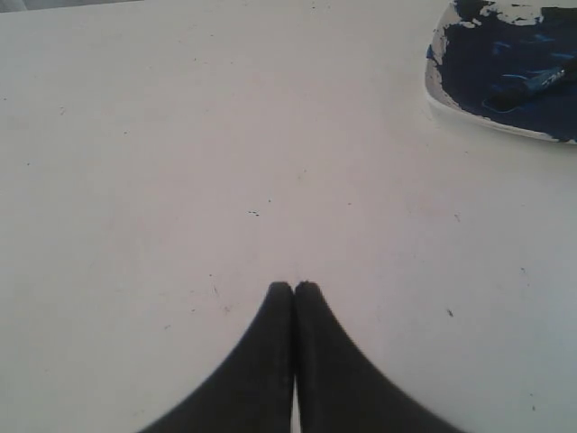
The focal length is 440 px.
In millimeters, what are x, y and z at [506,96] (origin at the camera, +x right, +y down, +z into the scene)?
(196, -90, 401)

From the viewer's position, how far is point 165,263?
30.7 cm

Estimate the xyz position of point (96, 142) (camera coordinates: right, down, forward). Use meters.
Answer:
(-0.177, -0.050, 0.415)

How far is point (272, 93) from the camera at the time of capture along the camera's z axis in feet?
1.489

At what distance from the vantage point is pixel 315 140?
15.46 inches

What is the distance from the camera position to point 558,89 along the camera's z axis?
40.1 centimetres

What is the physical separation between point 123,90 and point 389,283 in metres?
0.356

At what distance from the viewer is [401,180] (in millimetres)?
347

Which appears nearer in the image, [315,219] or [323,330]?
[323,330]

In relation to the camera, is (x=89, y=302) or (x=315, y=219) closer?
(x=89, y=302)

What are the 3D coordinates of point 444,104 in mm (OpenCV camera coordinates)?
(137, -81, 389)

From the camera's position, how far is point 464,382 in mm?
235

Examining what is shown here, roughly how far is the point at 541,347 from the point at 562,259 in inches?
2.68

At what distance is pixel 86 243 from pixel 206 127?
0.503 ft

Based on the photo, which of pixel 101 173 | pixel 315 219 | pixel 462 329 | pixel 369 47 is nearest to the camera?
pixel 462 329

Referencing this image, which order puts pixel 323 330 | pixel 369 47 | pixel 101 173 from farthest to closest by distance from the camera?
pixel 369 47 → pixel 101 173 → pixel 323 330

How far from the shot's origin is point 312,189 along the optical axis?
1.140 feet

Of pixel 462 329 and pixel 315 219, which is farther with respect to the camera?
pixel 315 219

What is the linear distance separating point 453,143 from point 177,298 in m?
0.252

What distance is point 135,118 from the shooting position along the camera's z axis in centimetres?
44.0

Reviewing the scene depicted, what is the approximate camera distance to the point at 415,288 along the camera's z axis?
0.277 meters

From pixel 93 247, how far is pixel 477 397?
0.263 meters

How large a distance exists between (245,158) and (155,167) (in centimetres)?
7.8
